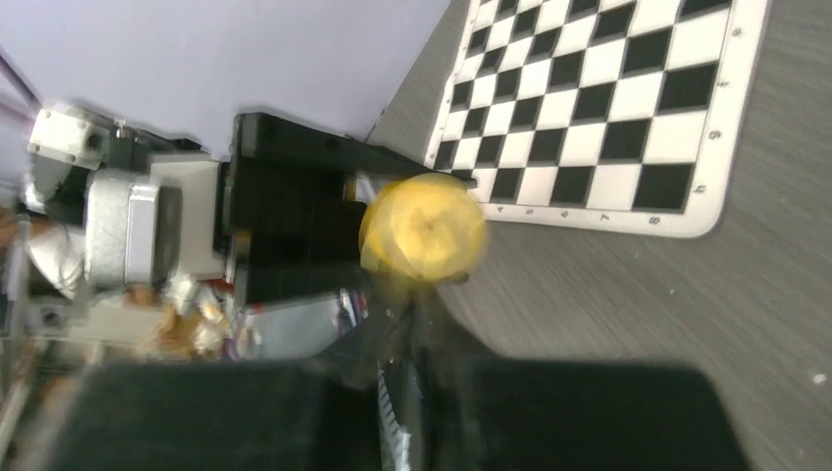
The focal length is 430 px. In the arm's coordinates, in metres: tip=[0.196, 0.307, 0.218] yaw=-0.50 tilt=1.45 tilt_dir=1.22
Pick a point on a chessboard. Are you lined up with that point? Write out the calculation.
Chessboard: pixel (594, 105)
Going straight down, the gripper lands at: (662, 363)
Gap right in the image ≈ 0.003 m
Gap up in the image ≈ 0.211 m
Image right, in the arm's axes = (cos(yaw), sin(yaw)) = (cos(-0.50), sin(-0.50)) = (0.878, -0.479)
Image up, in the arm's axes = (-sin(yaw), cos(yaw)) = (0.479, 0.878)
Move = gap right · image right + gap up · image up = 0.003 · (0.878, -0.479) + 0.211 · (0.479, 0.878) = (0.104, 0.184) m
Goal = tip + move = (0.196, 0.307) + (0.104, 0.184) = (0.300, 0.491) m
Distance to move = √(0.104² + 0.184²) = 0.211 m
Lined up (within 0.02 m)? 0.211 ≥ 0.02, so no
